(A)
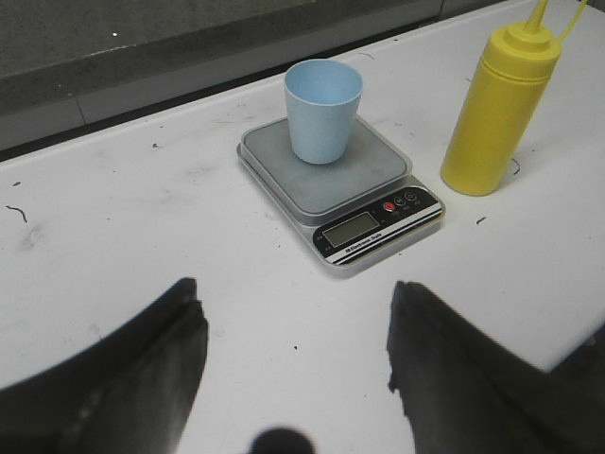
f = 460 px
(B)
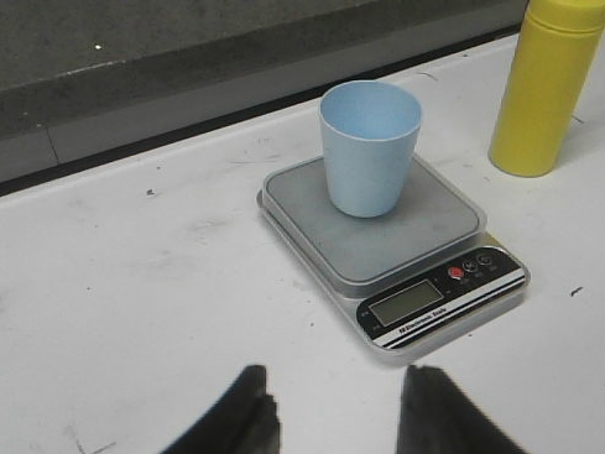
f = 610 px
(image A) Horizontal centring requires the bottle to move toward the left.
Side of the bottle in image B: right.
